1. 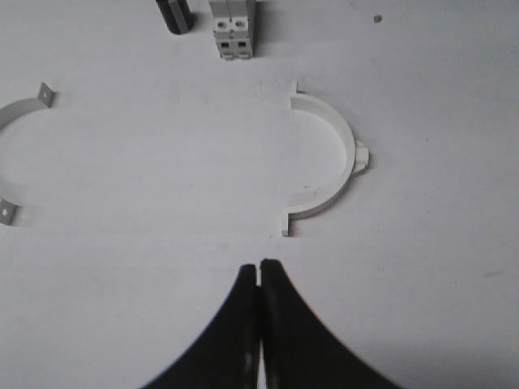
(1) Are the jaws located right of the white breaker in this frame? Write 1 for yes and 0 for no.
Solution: 1
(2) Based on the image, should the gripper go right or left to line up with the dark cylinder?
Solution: left
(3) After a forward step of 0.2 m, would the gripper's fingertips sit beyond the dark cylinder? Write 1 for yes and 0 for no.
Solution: 0
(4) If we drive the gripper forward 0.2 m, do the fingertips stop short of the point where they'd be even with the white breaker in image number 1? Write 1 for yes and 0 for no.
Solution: 1
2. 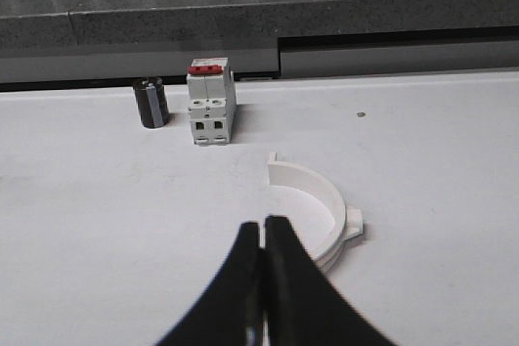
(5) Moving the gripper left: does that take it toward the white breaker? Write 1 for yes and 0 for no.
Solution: 1
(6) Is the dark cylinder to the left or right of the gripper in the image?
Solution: left
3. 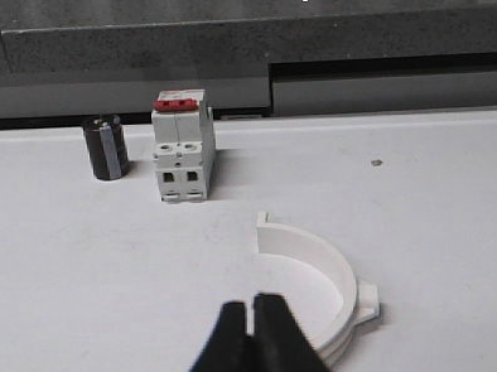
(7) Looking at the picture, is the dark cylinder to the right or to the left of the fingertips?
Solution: left
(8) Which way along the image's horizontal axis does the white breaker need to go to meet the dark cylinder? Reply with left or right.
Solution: left
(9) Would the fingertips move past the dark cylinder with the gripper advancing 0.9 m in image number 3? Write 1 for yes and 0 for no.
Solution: 1
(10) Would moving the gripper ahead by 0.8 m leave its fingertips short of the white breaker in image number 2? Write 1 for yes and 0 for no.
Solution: 0
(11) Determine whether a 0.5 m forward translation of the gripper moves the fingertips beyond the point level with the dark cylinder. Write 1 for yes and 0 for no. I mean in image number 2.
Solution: 1
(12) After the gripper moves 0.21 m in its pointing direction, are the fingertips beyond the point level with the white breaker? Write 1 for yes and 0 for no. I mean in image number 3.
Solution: 0
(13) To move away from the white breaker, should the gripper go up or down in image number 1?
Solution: down
